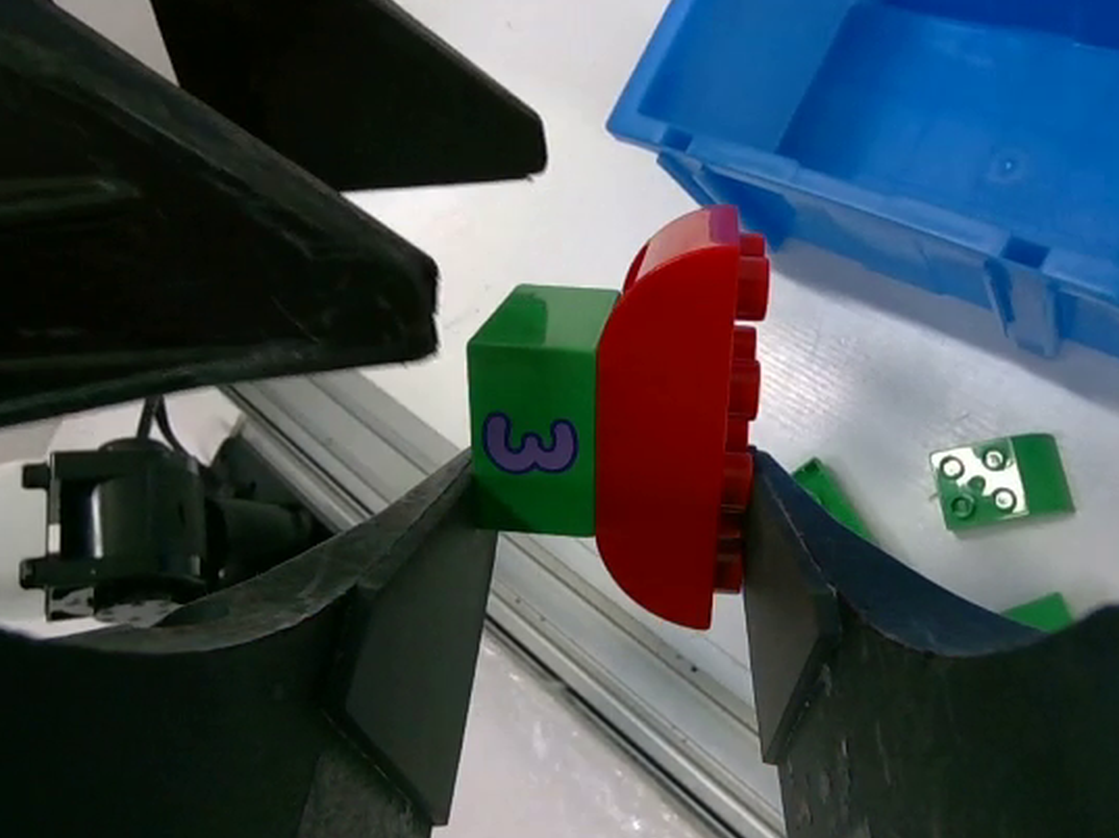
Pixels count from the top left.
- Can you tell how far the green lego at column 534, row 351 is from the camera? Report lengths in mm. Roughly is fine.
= 116
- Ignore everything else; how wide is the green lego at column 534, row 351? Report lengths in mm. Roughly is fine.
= 18
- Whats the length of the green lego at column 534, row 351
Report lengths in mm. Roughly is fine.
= 40
